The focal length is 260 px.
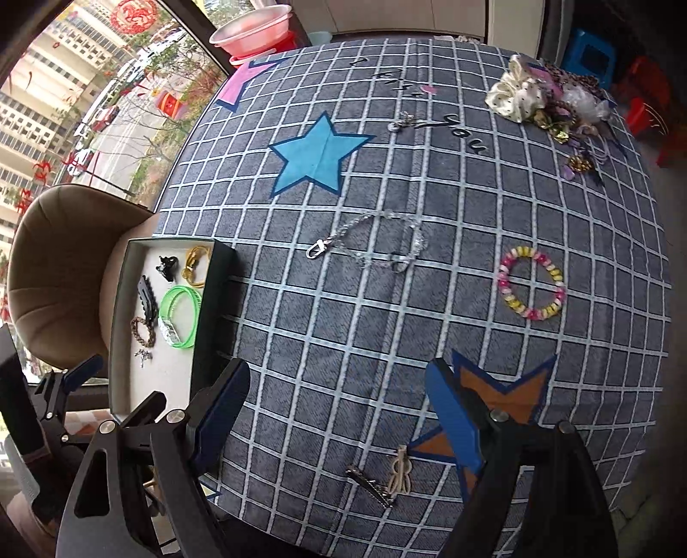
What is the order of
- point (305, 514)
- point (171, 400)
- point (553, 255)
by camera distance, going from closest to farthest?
point (553, 255) → point (305, 514) → point (171, 400)

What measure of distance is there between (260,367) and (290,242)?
0.432ft

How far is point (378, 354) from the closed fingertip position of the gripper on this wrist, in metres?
0.10

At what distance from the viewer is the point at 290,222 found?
0.27 meters

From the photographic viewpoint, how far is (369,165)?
0.26m

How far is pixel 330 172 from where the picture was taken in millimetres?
267

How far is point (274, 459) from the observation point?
0.23 meters

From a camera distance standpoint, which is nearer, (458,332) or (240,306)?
(458,332)

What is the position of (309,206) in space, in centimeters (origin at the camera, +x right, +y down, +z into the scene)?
(-2.8, -9.1, 26.6)

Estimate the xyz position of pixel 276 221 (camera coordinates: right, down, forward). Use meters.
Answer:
(-0.065, -0.078, 0.276)

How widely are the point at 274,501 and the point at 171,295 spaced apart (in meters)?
0.28

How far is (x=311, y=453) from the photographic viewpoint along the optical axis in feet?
0.74

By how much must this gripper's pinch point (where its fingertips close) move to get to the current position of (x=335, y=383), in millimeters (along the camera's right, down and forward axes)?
(-2, 44, 99)

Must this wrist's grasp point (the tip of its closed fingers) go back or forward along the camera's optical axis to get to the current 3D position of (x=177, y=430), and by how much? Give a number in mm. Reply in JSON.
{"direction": "back", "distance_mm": 63}

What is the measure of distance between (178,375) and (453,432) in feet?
1.04

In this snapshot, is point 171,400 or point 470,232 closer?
point 470,232

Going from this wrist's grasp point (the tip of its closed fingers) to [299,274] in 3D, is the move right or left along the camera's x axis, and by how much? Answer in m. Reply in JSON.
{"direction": "left", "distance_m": 0.037}

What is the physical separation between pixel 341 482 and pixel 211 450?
0.645 ft

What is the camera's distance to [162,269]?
0.29 metres

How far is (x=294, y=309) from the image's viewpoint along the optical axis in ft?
0.82

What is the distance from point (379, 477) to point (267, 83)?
0.58 metres

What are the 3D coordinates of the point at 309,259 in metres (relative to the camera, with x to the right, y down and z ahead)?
(-0.026, -0.033, 0.257)

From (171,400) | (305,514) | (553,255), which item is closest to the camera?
(553,255)

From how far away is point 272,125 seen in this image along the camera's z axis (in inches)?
12.17

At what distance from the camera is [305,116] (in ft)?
0.97

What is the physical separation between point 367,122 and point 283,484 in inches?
16.57
